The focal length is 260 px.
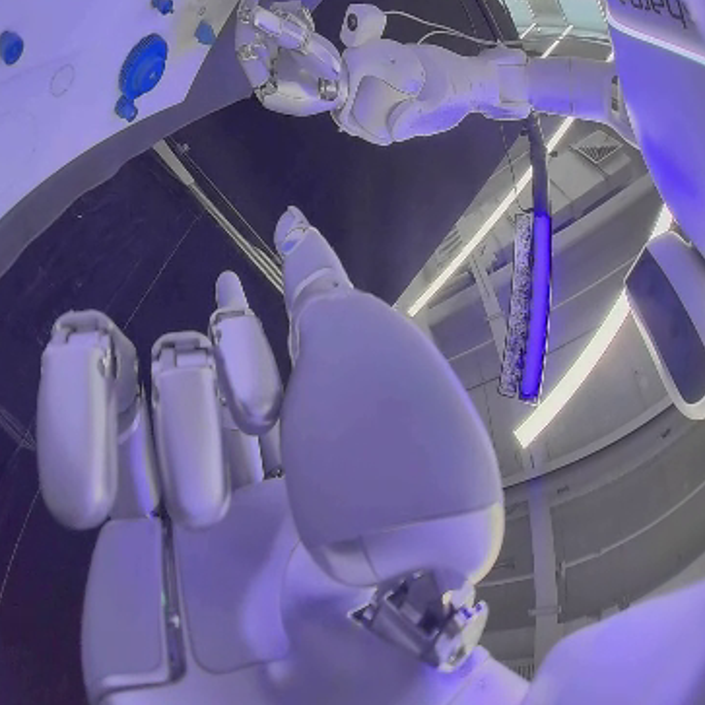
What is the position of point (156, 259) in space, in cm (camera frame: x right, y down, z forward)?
(-61.5, -22.9, 65.1)

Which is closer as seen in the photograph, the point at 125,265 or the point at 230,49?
the point at 230,49

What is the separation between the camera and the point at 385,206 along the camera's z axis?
48.70 inches

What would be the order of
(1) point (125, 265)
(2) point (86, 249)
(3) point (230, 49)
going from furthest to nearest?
(1) point (125, 265), (2) point (86, 249), (3) point (230, 49)

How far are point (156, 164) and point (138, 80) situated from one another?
65.0cm

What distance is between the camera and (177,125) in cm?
33.6

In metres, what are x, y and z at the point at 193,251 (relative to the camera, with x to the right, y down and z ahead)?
(-0.542, -0.274, 0.758)

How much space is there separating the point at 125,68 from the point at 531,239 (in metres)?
0.830

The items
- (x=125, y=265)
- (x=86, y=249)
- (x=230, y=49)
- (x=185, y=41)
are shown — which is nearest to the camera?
(x=185, y=41)

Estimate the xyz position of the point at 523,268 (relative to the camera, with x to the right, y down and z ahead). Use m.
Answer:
(0.446, -0.158, 0.594)

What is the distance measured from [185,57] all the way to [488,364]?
3.126m

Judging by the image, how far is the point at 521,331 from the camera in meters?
0.582

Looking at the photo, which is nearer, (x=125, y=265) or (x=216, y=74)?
(x=216, y=74)

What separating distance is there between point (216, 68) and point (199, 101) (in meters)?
0.071

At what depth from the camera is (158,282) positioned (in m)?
0.660

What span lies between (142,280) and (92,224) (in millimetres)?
213

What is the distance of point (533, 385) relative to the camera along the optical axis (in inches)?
21.64

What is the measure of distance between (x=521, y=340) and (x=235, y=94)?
875mm

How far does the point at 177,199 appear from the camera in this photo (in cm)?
69.4

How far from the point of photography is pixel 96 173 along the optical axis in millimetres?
194

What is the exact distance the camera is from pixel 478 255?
8.991 ft

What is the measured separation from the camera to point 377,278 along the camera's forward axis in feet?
4.840

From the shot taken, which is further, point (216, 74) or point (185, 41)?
point (216, 74)
